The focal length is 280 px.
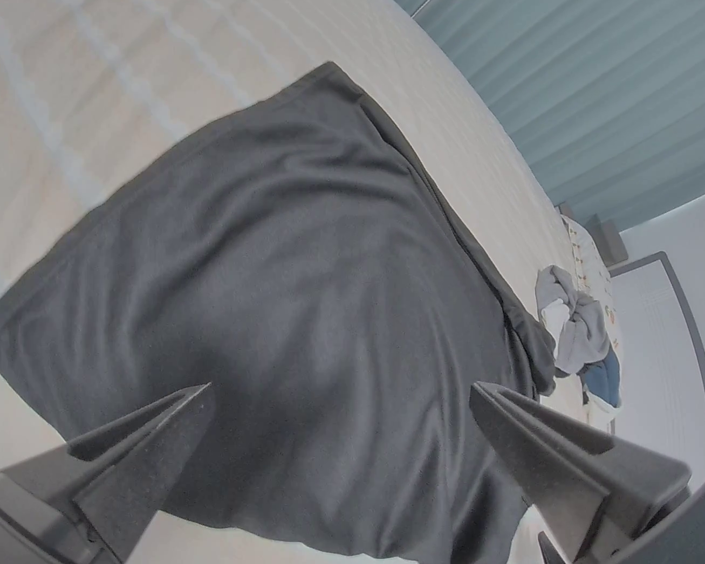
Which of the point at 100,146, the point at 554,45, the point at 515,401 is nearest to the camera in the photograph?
the point at 515,401

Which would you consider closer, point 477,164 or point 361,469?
point 361,469

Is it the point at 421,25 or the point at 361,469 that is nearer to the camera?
the point at 361,469

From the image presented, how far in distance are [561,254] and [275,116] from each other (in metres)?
1.020

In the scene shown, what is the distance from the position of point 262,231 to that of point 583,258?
4.344 feet

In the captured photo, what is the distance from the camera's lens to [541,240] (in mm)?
692

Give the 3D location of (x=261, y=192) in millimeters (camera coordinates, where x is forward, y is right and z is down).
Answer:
(184, -64, -63)

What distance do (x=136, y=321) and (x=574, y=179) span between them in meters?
1.874

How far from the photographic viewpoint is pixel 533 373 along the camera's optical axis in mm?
346

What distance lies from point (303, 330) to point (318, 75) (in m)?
0.269

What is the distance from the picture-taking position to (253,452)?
0.136 m

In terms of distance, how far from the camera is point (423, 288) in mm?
270

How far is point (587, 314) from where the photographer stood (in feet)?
1.567

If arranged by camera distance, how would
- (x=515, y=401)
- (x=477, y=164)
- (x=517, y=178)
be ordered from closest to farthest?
(x=515, y=401), (x=477, y=164), (x=517, y=178)

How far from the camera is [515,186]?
27.48 inches

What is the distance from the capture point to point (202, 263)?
0.146 metres

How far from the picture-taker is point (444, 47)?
1.052 m

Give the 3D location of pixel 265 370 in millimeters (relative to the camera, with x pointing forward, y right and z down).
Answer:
(155, -50, 52)

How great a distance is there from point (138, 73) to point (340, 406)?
29.0 centimetres

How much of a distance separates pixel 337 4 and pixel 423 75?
25.0cm

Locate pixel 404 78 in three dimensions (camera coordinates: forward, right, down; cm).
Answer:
(44.3, 10.2, -38.0)

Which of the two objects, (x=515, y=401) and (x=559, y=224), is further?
(x=559, y=224)

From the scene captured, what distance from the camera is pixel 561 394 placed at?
19.37 inches
